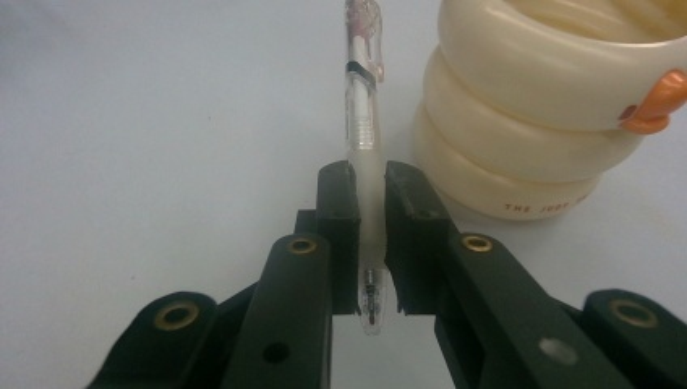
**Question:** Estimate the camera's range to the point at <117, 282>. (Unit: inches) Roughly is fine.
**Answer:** I'd say 7 inches.

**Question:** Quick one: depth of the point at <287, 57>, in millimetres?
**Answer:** It's roughly 268 millimetres from the lens.

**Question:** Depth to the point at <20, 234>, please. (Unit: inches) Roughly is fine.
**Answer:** It's about 7 inches away.

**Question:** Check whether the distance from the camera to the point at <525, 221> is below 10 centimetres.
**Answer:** nope

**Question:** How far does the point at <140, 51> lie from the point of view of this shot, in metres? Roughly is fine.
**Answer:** Estimated at 0.27 metres.

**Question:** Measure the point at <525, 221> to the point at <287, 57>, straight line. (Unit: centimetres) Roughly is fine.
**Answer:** They're about 20 centimetres apart.

